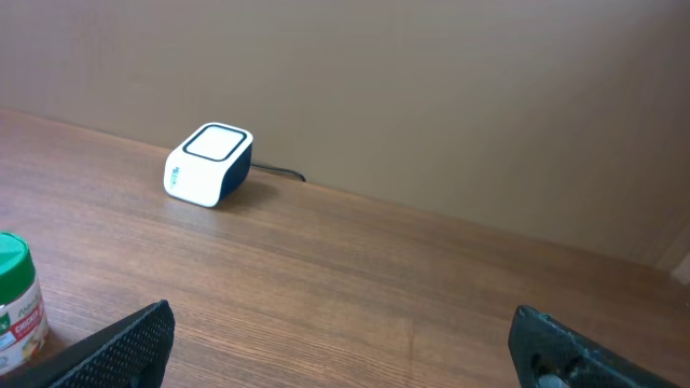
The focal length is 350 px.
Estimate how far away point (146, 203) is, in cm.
48.0
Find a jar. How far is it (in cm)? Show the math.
Location: (23, 312)
Endpoints: (24, 240), (24, 362)
Span in pixels = 362 - 240 = 122 px
Actual span ≈ 8.9 cm
Depth = focal length · actual span / span in pixels = 350 · 8.9 / 122 = 25.5 cm
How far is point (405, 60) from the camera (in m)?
0.544
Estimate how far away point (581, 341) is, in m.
0.071
